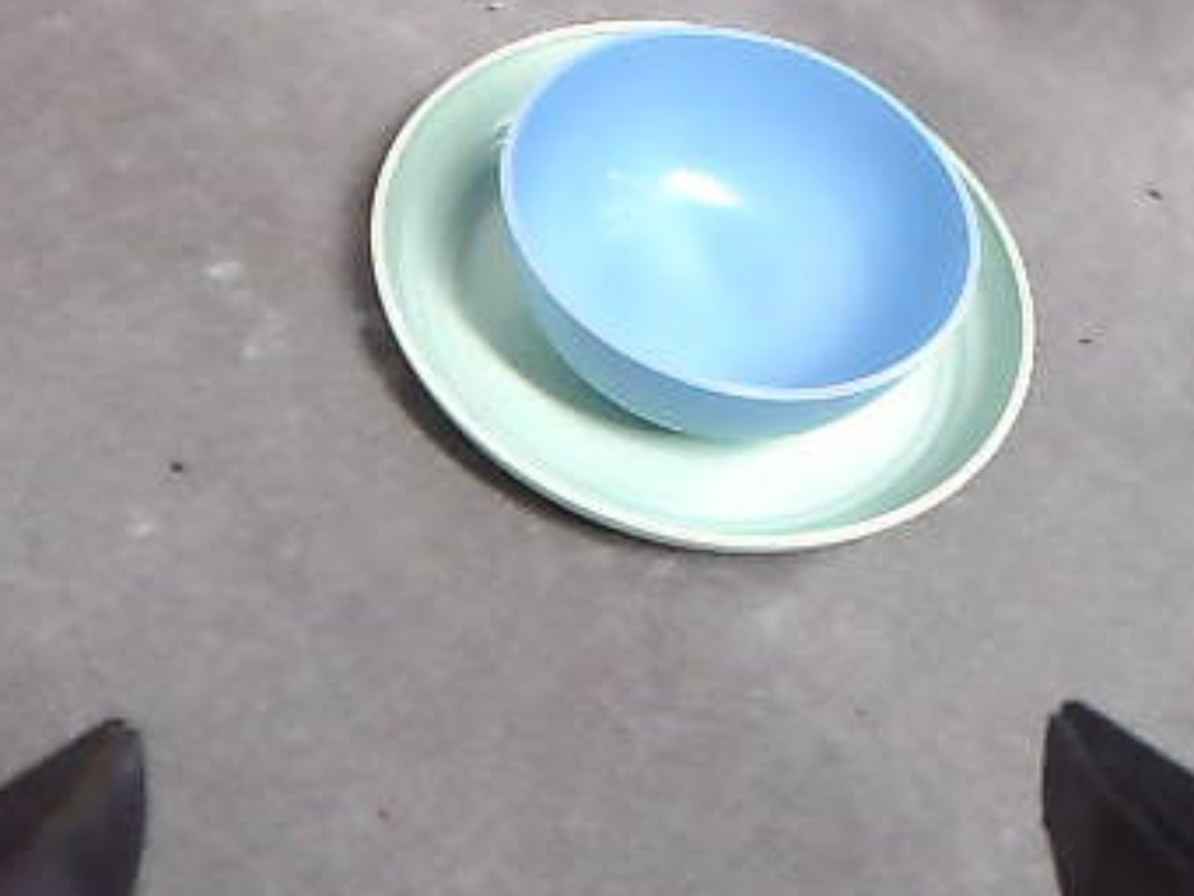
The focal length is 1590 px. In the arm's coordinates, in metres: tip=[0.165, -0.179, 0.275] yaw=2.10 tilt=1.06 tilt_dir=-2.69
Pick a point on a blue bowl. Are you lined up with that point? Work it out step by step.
Blue bowl: pixel (733, 229)
Spot straight below the gripper: below the picture
Gap right in the picture ~ 0.075 m
Gap up in the picture ~ 0.305 m
Picture right, in the arm's axes = (cos(yaw), sin(yaw)) = (cos(2.10), sin(2.10)) = (-0.505, 0.863)
Picture up, in the arm's axes = (-sin(yaw), cos(yaw)) = (-0.863, -0.505)
Move = gap right * picture right + gap up * picture up = 0.075 * (-0.505, 0.863) + 0.305 * (-0.863, -0.505) = (-0.301, -0.089) m
Goal = tip + move = (0.165, -0.179) + (-0.301, -0.089) = (-0.136, -0.268) m
Distance to move = sqrt((-0.301)**2 + (-0.089)**2) = 0.314 m
Lined up (within 0.02 m)? 0.314 >= 0.02, so no
